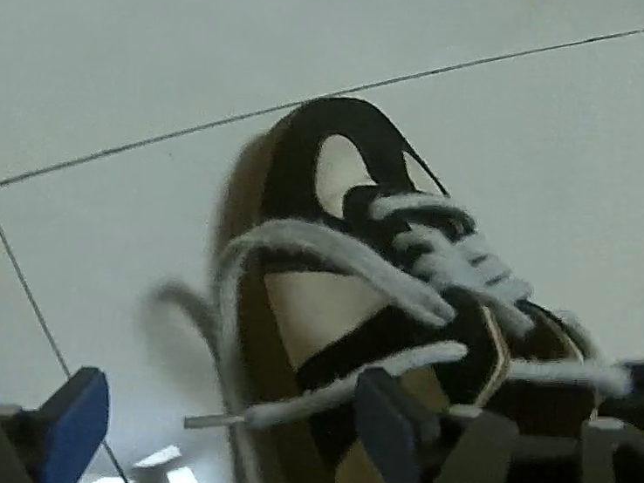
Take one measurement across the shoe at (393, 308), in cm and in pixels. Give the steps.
Real size ≈ 12.0 cm
Opposite edges: (238, 450), (478, 232)
Size in the image = √((478 - 238)² + (450 - 232)²) = 324 px
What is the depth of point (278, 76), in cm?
33.7
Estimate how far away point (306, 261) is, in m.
0.227
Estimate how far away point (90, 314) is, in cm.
23.2
